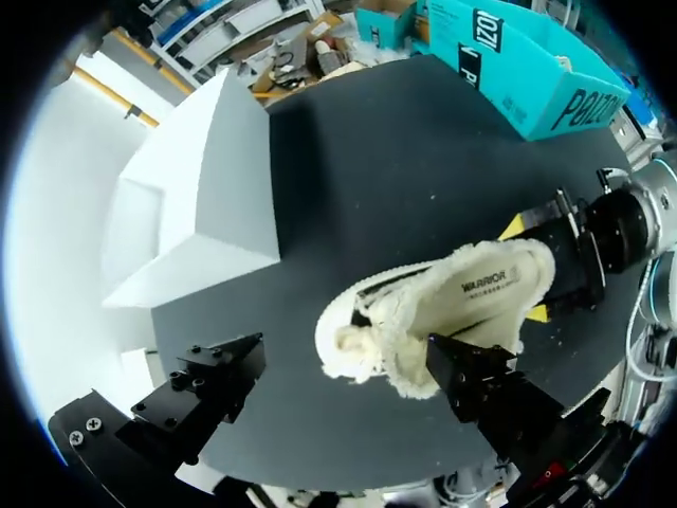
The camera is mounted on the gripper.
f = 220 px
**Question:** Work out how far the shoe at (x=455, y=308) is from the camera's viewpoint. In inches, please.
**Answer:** 8 in.

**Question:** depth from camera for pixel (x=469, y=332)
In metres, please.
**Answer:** 0.19 m.

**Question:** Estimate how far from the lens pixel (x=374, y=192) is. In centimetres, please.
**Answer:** 27 cm.

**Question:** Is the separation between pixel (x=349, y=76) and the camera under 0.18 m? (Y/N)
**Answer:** N.

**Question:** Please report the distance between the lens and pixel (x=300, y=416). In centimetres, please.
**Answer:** 24 cm.

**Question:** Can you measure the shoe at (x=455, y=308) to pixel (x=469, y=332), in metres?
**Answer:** 0.03 m.

